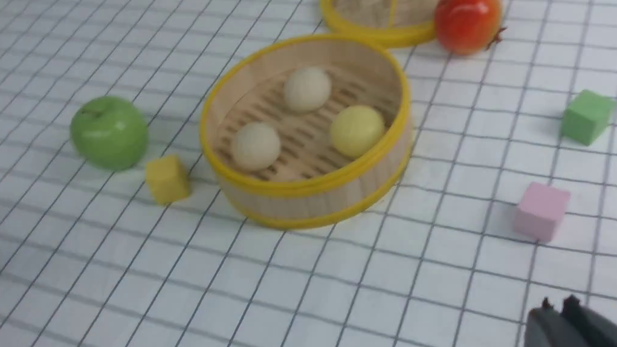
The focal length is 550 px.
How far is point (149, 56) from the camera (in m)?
0.784
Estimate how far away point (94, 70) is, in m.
0.789
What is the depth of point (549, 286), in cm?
47.5
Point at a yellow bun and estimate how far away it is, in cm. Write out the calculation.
Pixel: (356, 131)
Endpoints: (336, 149), (375, 110)
Span in the image = √((375 − 336)² + (149 − 110)²) = 55 px
Actual span ≈ 5.6 cm
Depth = focal length × actual span / span in the image = 550 × 5.6 / 55 = 56.0 cm
